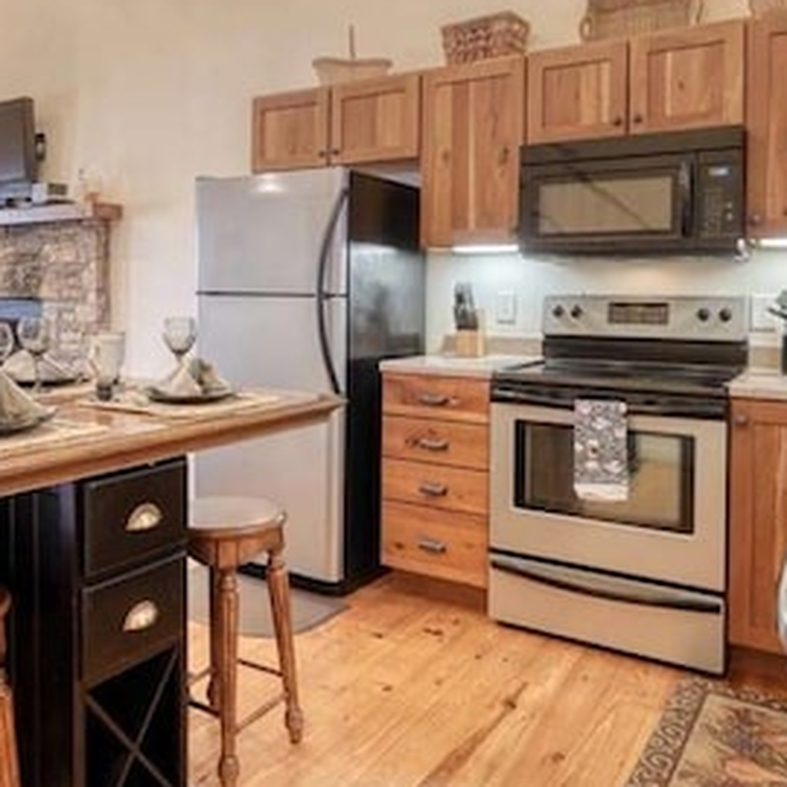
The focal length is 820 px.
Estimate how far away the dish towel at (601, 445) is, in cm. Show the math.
Opposite edges: (602, 399), (601, 503)
Real size: about 34.1 cm
Size in the image = sqrt((602 - 601)^2 + (503 - 399)^2) = 104 px
Depth = focal length * real size / size in the image = 820 * 34.1 / 104 = 268.9 cm
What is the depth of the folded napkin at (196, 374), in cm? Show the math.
Opposite edges: (149, 386), (232, 387)
Real size: about 20.2 cm
Size in the image = sqrt((232 - 149)^2 + (387 - 386)^2) = 83 px
Depth = focal length * real size / size in the image = 820 * 20.2 / 83 = 199.6 cm
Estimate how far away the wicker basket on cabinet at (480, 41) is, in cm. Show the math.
Opposite edges: (441, 44), (531, 29)
Real size: about 37.0 cm
Size in the image = sqrt((531 - 441)^2 + (44 - 29)^2) = 91 px
Depth = focal length * real size / size in the image = 820 * 37.0 / 91 = 333.4 cm
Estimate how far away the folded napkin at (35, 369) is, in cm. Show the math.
Opposite edges: (1, 366), (79, 376)
Real size: about 20.9 cm
Size in the image = sqrt((79 - 1)^2 + (376 - 366)^2) = 79 px
Depth = focal length * real size / size in the image = 820 * 20.9 / 79 = 216.9 cm
